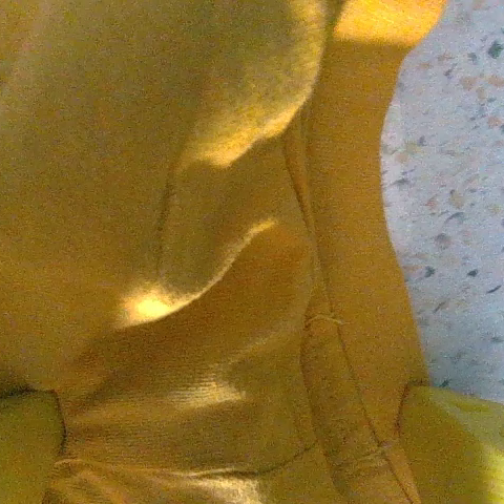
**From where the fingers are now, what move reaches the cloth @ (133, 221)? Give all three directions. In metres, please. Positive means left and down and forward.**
(0.017, -0.045, 0.002)

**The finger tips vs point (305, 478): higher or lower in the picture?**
higher

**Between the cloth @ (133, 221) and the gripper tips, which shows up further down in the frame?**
the gripper tips

